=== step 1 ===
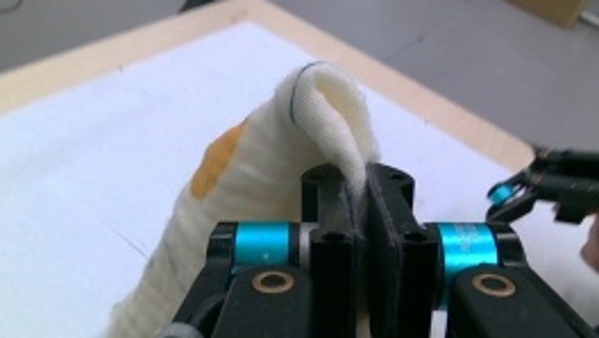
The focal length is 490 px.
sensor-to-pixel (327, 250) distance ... 0.080 metres
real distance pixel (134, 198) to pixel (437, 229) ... 0.318 metres
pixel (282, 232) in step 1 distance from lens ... 0.086 metres
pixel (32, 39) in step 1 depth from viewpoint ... 1.560 metres
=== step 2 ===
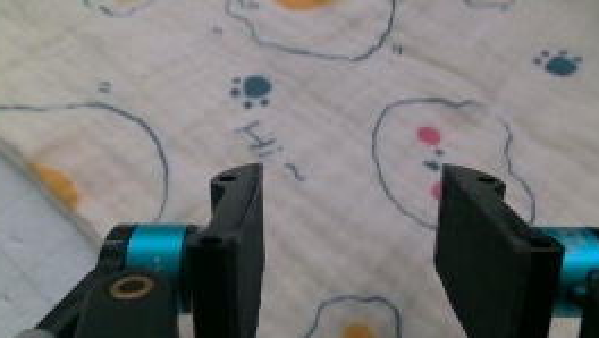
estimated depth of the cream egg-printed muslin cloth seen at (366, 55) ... 0.191 metres
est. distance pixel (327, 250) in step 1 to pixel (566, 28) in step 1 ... 3.338 metres
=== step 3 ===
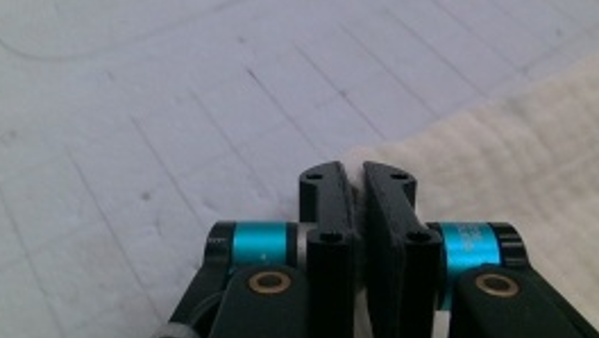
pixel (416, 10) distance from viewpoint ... 0.183 metres
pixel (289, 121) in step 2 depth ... 0.169 metres
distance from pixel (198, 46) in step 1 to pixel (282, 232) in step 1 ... 0.493 metres
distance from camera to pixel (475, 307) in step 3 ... 0.065 metres
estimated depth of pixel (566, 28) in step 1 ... 2.901 metres
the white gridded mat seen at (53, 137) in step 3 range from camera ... 0.140 metres
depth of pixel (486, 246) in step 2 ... 0.080 metres
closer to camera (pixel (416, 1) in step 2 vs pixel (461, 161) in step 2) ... Pixel (461, 161) in step 2
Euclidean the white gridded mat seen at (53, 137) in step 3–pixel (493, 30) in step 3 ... 0.152 metres
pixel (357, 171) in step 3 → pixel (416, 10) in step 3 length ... 0.086 metres
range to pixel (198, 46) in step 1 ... 0.545 metres
